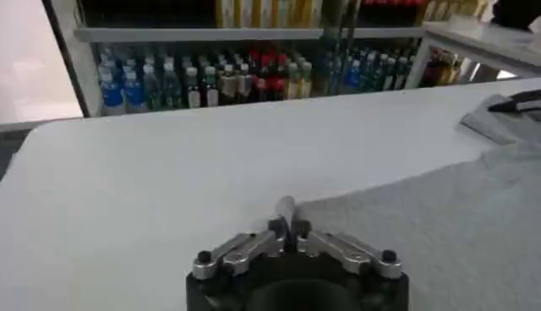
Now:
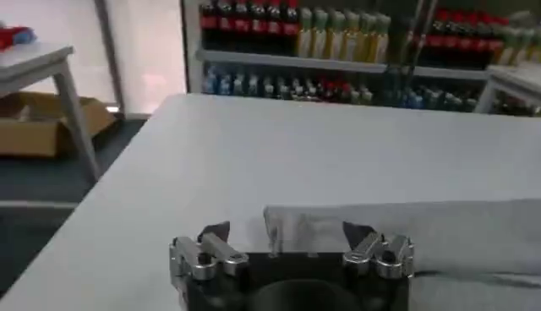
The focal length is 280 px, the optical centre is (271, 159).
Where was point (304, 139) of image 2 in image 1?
[320, 179]
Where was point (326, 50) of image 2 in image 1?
[254, 16]
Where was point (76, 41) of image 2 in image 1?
out of view
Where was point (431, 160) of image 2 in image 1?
[496, 173]
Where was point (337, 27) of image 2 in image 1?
out of view
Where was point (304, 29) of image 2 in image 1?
out of view
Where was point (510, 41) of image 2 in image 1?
out of view
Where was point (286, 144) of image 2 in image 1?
[298, 200]
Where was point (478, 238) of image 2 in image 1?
out of view
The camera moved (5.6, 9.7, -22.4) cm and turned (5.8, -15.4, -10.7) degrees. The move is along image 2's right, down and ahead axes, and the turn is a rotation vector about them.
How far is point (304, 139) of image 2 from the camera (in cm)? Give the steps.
Match in image 1: (320, 179)
Lens distortion: small
Corrected for the turn = (320, 179) rotated by (-5.8, 15.4, 10.7) degrees = (396, 228)
Parallax in x = 396 − 304 = 92 px
Pixels from centre = 396 − 271 = 125 px
Depth = (focal length × move right − pixels from centre × move ahead) / parallax = (280 × 5.6 − 125 × (-22.4)) / 92 = (1568 − (-2800)) / 92 = 4368 / 92 = 47.5 cm
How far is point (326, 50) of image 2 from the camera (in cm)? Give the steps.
Match in image 1: (254, 16)
Lens distortion: small
Corrected for the turn = (254, 16) rotated by (-5.8, 15.4, 10.7) degrees = (353, 53)
Parallax in x = 353 − 326 = 27 px
Pixels from centre = 353 − 271 = 82 px
Depth = (focal length × move right − pixels from centre × move ahead) / parallax = (280 × 5.6 − 82 × (-22.4)) / 27 = (1568 − (-1836.8)) / 27 = 3404.8 / 27 = 126.1 cm
